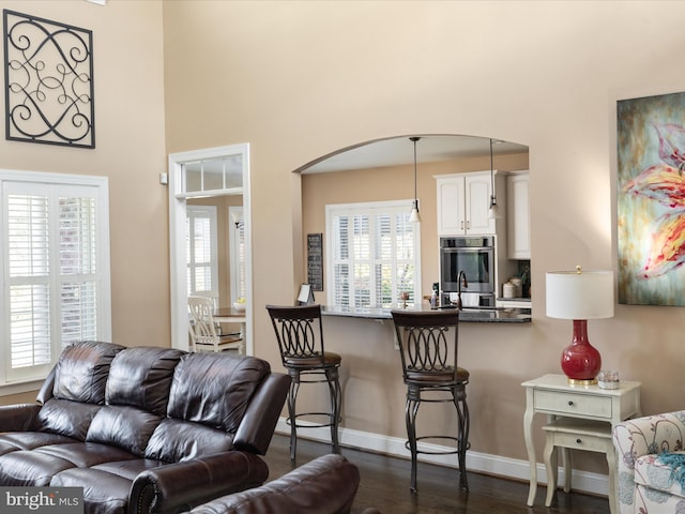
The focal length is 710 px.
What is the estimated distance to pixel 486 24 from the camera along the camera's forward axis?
4.76 meters

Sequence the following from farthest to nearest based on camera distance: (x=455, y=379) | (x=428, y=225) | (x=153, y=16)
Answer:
1. (x=428, y=225)
2. (x=153, y=16)
3. (x=455, y=379)

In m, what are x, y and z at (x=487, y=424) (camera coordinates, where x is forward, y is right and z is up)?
(4.83, 0.99, -1.15)

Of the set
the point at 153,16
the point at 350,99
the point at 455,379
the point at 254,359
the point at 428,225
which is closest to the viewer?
the point at 254,359

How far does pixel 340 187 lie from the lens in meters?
10.3

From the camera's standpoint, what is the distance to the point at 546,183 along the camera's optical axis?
4.54 m

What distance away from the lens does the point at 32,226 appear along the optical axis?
5859 mm

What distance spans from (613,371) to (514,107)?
5.90 ft

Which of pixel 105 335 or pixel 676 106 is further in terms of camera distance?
pixel 105 335

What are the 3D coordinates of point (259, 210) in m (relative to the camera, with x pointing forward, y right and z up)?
(6.08, -0.72, 0.40)

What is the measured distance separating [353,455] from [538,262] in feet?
6.56

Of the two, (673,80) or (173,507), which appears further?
(673,80)

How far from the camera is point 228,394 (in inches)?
139

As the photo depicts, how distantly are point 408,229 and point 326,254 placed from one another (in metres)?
1.44

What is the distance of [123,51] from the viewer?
6586 mm

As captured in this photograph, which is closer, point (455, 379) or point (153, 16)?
point (455, 379)

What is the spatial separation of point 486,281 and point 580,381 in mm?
4308

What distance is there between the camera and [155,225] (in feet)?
22.4

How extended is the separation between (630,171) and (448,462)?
7.60 feet

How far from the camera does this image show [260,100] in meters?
6.07

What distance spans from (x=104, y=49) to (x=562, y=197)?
4358 mm

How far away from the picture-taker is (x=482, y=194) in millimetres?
8281

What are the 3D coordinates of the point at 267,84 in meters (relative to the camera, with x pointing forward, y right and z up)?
(6.04, -0.65, 1.48)
